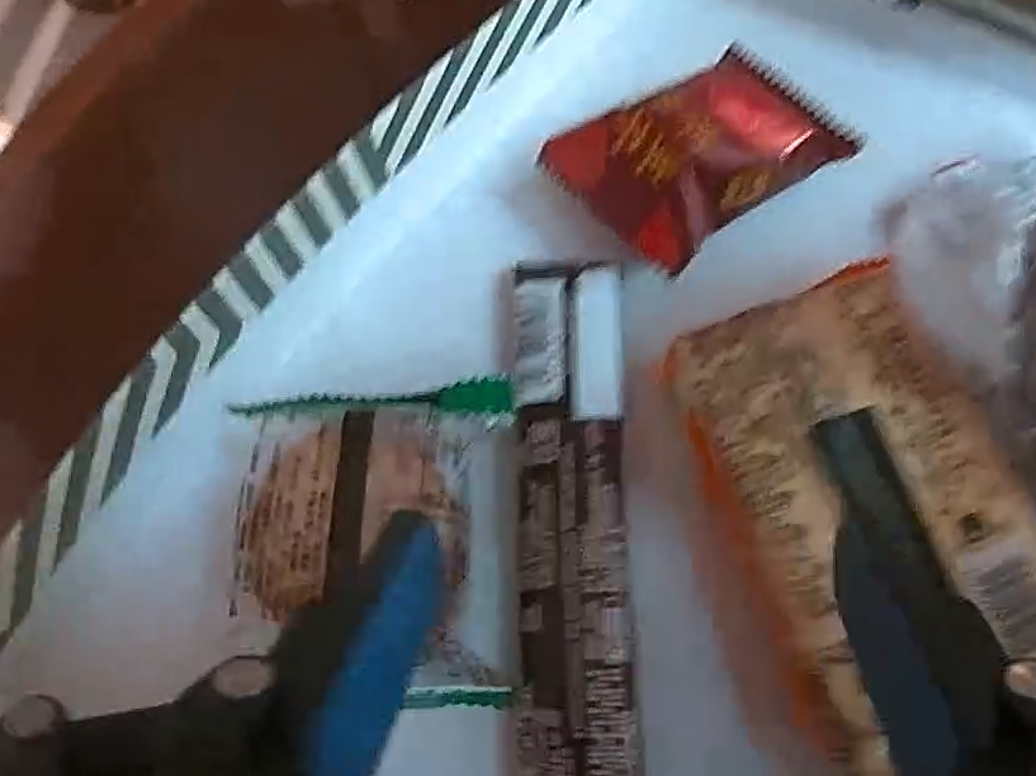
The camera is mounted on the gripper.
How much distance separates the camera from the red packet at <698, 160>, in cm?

17.9 centimetres.

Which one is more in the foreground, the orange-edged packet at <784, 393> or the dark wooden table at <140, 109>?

The orange-edged packet.

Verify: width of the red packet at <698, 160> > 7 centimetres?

No.

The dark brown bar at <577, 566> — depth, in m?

0.152 metres.

